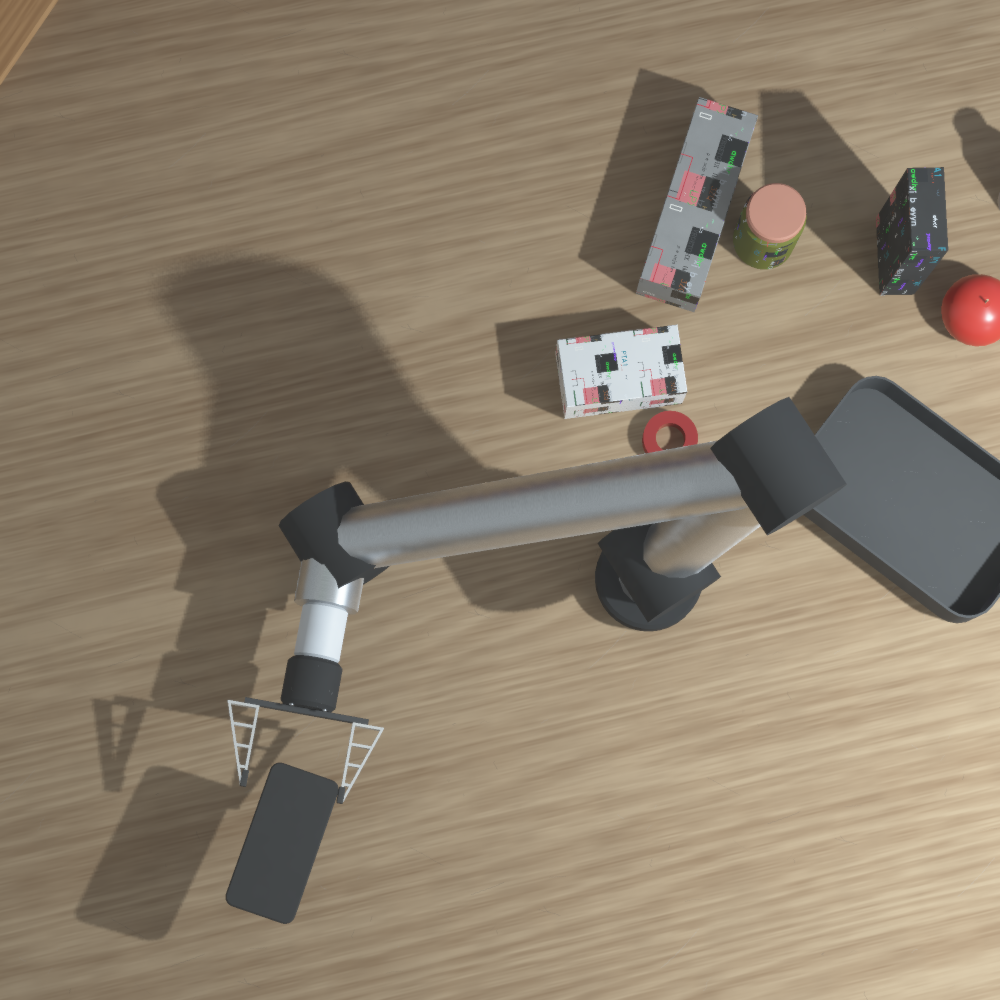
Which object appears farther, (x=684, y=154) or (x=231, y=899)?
(x=684, y=154)

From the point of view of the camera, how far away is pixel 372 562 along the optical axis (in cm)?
225.5

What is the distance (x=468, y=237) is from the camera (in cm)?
243.4

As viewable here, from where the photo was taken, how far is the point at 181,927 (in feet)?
7.601

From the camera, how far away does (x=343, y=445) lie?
239.7 cm

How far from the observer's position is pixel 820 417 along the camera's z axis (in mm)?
2406

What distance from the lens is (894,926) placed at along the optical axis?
7.619 feet

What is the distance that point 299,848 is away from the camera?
222.6 centimetres

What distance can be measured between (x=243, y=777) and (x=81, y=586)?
30.0 cm

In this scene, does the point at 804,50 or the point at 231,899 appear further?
the point at 804,50

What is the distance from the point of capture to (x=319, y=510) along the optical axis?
226.5 centimetres

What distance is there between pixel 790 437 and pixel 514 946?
2.203 feet

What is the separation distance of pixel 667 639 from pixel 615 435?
22.8 centimetres

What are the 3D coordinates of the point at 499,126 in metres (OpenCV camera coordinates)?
(-0.001, -0.414, 2.454)

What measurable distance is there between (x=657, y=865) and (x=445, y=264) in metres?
0.689

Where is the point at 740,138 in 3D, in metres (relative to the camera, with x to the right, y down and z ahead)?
(0.259, -0.389, 2.380)
